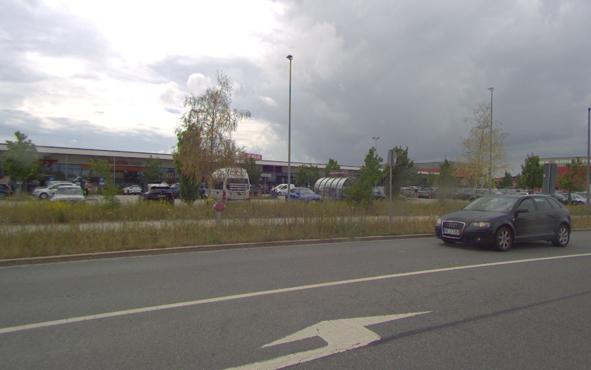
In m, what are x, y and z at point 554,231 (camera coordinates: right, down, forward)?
(7.25, 1.26, 10.28)

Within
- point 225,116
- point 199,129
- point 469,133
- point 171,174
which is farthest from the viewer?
point 171,174

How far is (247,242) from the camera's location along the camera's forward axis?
345 inches

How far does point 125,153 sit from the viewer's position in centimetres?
5516

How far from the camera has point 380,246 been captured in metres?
8.88

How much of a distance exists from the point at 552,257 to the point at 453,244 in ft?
7.03

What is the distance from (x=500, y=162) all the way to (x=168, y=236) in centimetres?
2214

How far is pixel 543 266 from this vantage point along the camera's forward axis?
23.0 ft

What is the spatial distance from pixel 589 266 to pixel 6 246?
11318 millimetres

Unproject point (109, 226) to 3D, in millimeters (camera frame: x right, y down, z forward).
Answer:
(-5064, 1093, 9385)

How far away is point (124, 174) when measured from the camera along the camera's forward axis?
6396 centimetres

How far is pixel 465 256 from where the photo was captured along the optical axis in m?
7.84

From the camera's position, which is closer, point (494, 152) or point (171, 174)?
point (494, 152)

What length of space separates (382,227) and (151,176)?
5078cm

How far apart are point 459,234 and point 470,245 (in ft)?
1.58

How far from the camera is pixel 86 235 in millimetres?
8468

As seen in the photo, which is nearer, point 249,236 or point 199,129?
point 249,236

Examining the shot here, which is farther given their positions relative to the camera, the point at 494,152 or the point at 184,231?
the point at 494,152

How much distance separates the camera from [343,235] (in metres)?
10.3

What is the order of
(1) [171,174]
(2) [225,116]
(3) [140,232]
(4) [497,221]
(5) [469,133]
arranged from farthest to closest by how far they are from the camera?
(1) [171,174] > (5) [469,133] > (2) [225,116] > (4) [497,221] > (3) [140,232]

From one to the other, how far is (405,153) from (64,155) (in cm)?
5040

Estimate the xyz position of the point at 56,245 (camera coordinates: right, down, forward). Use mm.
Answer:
(-5105, 1231, 7303)

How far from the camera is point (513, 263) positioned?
725 centimetres
